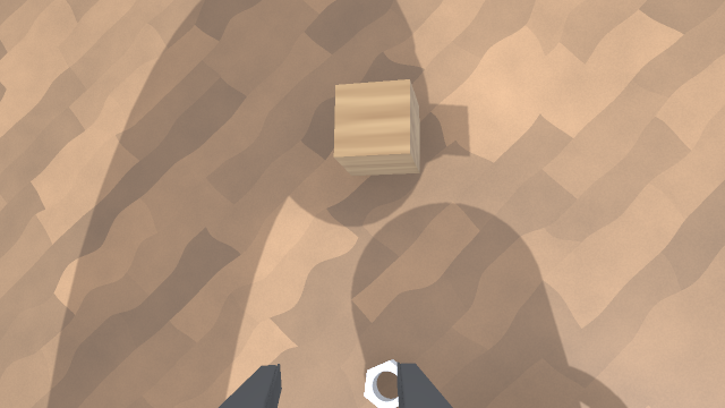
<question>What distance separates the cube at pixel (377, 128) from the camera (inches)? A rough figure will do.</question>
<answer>10 inches.</answer>
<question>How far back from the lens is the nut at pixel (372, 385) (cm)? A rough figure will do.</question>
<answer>26 centimeters.</answer>
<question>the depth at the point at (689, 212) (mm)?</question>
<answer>251 millimeters.</answer>
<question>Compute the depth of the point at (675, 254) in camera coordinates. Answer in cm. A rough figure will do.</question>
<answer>25 centimeters.</answer>
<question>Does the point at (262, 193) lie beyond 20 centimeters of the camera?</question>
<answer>Yes.</answer>
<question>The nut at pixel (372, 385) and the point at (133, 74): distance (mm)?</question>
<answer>219 millimeters.</answer>
